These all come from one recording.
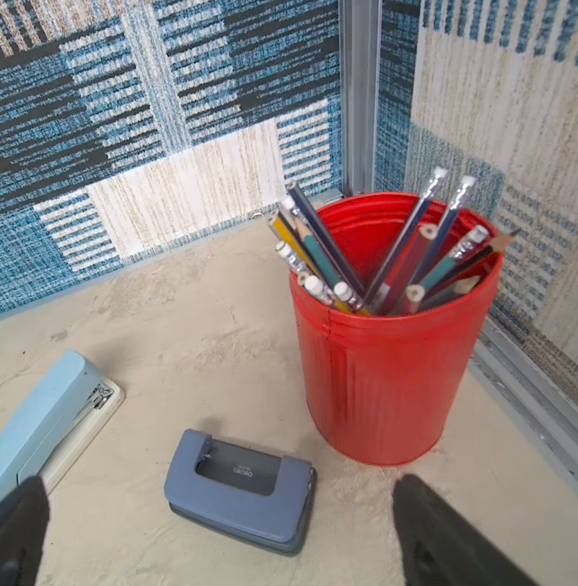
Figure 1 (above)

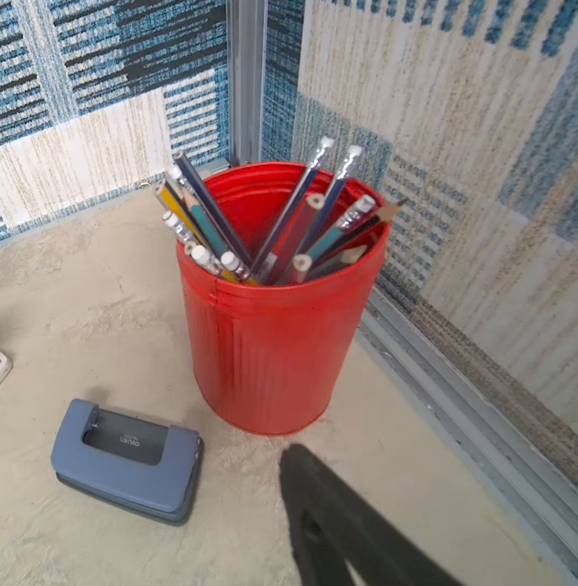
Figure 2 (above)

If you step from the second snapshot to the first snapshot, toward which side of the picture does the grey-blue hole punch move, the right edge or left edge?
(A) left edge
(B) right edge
(B)
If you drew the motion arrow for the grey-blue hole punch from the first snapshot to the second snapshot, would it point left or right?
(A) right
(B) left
(B)
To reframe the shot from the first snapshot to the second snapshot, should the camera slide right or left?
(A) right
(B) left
(A)
